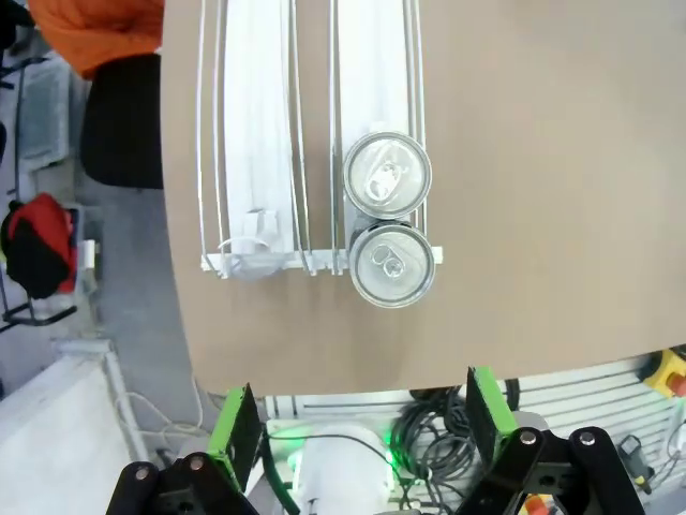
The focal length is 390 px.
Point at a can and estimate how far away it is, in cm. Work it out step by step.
Position in the image: (387, 166)
Edges: (343, 175), (431, 175)
Size in the image = 431 - 343 = 88 px
Actual size ~ 5.4 cm
Depth = focal length * actual size / size in the image = 390 * 5.4 / 88 = 23.9 cm
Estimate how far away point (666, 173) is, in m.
0.362
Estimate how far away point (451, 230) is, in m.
0.384
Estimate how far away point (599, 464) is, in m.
0.079
